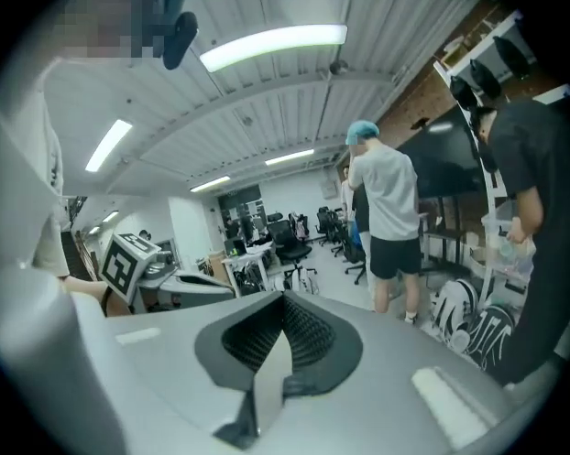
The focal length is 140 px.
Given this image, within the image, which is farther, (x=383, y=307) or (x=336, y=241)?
(x=336, y=241)

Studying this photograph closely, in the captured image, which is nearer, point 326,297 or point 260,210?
point 326,297

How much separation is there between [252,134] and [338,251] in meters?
3.102

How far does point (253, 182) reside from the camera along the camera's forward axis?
4.264m

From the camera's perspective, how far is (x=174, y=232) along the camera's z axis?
2887mm

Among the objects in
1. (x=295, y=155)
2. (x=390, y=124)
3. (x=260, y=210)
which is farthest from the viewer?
(x=260, y=210)

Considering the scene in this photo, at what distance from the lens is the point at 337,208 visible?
14.571 feet

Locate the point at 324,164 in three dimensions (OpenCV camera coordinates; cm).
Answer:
(130.9, -206.4, 417.7)

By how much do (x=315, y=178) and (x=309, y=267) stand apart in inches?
116.10

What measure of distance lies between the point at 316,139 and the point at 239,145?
184.9 cm

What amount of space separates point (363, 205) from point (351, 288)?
1.164 metres

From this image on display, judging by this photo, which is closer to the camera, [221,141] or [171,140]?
[171,140]

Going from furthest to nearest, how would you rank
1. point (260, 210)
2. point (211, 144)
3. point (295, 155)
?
point (260, 210), point (295, 155), point (211, 144)

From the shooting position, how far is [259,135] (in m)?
2.446

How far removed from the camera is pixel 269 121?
6.762ft

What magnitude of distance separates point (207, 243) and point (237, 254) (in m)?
2.780

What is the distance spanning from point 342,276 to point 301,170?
3.406 meters

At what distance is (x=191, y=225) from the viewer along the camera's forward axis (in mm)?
3512

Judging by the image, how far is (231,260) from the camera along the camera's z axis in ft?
5.789

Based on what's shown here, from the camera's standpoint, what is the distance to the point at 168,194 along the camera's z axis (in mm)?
2828

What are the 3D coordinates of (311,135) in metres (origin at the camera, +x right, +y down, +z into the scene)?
(0.612, -2.144, 2.806)

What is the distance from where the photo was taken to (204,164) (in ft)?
9.613

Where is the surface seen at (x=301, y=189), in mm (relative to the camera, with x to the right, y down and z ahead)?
(558, -1263, 4409)
